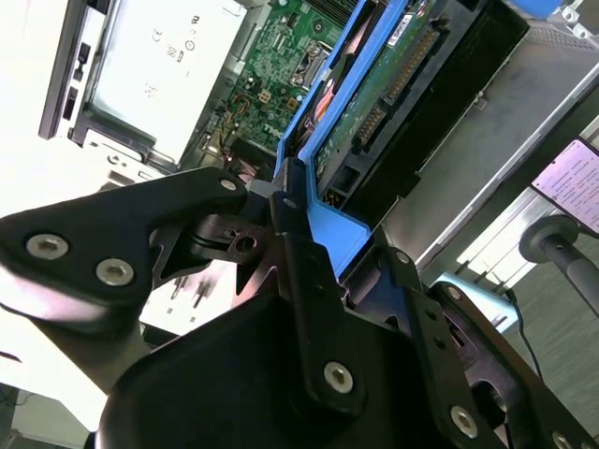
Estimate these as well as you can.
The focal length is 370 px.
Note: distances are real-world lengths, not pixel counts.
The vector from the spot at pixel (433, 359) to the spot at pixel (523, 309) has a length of 80 in.
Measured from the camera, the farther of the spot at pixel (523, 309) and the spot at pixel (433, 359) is the spot at pixel (523, 309).
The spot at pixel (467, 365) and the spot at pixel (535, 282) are 74 in apart.
